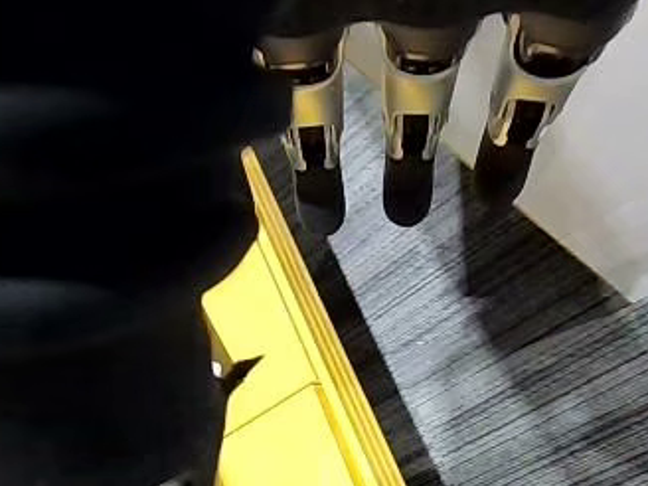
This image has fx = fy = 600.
Let me know whether the floor near 542,413 is farther from the camera than 0.42m. Write 1 for yes and 0 for no.
1

In this picture, how far from the camera is pixel 159,475? Reply in plain English.
About 0.064m from the camera.

please estimate depth for pixel 352,390
Reply in plain English.
Somewhere near 0.488m.

Could you estimate how far pixel 569,453 is from the camera? Reply in plain English.
Approximately 0.527m.

